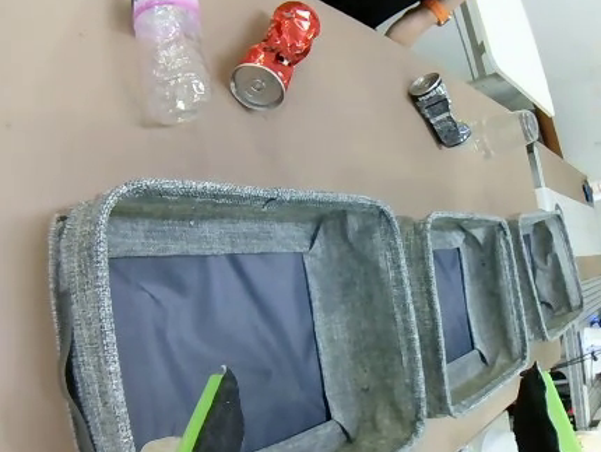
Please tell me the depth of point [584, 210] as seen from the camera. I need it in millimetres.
2448 mm.
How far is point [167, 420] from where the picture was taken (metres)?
0.331 m.
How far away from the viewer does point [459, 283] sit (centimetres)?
70.3 cm.
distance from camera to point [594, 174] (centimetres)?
321.2 cm.
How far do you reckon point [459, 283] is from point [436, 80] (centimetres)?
29.8 cm.
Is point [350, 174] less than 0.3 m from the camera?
No.
